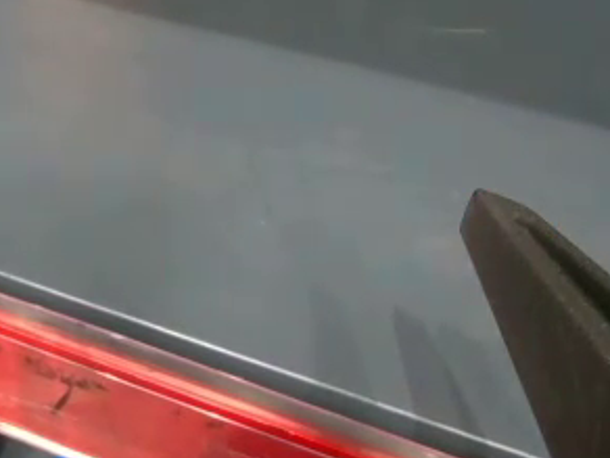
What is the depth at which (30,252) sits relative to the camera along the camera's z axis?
0.172 meters

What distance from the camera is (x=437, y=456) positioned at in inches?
6.26

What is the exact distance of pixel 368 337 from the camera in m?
0.175

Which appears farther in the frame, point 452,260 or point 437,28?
point 437,28

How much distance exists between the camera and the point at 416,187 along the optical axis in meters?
0.211

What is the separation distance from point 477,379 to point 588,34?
159 mm

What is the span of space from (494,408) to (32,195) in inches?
5.11

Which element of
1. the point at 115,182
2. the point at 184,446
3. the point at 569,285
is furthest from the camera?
the point at 115,182

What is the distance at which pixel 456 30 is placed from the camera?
26.4 centimetres

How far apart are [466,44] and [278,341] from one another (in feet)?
0.472

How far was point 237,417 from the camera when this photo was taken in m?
0.158

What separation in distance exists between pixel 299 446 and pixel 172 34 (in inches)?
5.89

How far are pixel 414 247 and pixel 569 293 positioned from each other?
3.69 inches

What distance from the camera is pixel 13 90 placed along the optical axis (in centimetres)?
20.9

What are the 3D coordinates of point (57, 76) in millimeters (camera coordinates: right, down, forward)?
(-81, -51, 216)

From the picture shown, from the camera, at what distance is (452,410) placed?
0.167 meters

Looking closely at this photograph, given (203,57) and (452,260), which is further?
(203,57)

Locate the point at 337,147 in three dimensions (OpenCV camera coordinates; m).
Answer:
(0.009, -0.025, 0.216)

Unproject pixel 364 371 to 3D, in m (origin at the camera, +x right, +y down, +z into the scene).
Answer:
(0.013, 0.034, 0.169)

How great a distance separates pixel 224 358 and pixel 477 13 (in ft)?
0.579

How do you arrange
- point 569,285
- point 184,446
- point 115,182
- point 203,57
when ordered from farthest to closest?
1. point 203,57
2. point 115,182
3. point 184,446
4. point 569,285

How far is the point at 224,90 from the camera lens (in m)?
0.225

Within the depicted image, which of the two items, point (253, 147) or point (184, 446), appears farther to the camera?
point (253, 147)
